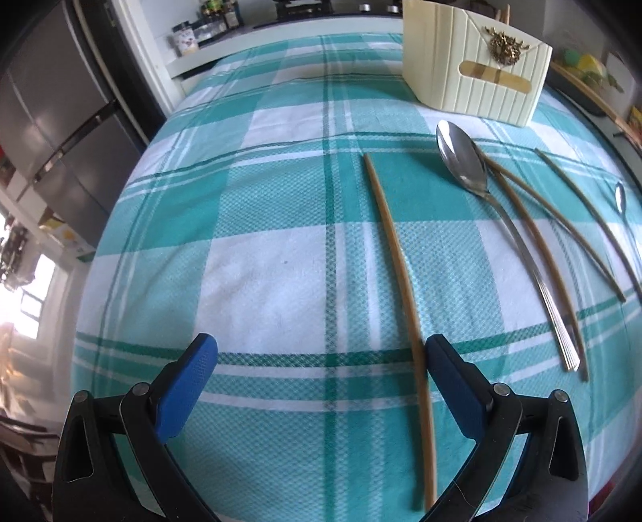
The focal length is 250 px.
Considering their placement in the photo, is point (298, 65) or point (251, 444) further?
point (298, 65)

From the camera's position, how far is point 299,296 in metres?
0.129

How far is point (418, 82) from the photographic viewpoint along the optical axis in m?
0.200

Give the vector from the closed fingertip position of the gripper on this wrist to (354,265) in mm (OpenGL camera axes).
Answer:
(19, 35, -3)

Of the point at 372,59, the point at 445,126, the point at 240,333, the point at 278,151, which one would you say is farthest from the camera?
the point at 372,59

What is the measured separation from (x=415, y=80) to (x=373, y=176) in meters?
0.173

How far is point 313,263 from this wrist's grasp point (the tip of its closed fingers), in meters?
0.037

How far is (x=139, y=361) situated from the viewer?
0.395ft

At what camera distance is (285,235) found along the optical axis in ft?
0.489

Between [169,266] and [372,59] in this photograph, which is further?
[372,59]

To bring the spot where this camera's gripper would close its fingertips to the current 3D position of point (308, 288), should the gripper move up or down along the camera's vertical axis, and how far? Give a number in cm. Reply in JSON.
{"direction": "up", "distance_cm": 2.3}

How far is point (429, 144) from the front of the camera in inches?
6.93

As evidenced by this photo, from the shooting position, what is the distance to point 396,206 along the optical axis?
14.9cm

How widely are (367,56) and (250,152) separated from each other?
0.324 metres

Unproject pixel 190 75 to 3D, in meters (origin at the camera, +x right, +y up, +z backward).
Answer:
(-0.364, 0.540, -0.478)

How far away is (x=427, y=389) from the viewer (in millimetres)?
98

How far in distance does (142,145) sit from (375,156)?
788 millimetres

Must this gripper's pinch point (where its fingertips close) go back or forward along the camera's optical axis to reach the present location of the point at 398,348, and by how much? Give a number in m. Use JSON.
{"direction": "back", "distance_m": 0.020}

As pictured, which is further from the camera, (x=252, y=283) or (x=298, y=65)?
(x=298, y=65)

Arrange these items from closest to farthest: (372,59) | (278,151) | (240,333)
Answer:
(240,333) < (278,151) < (372,59)

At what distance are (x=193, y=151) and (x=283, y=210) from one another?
14.8 centimetres

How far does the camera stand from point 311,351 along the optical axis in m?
0.115

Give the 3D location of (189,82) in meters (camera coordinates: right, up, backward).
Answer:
(-0.371, 0.527, -0.495)

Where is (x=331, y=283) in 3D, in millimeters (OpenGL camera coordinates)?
(7, -9, -131)

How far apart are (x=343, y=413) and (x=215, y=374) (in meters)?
0.068

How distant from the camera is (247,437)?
3.81 inches

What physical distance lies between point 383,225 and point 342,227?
0.024m
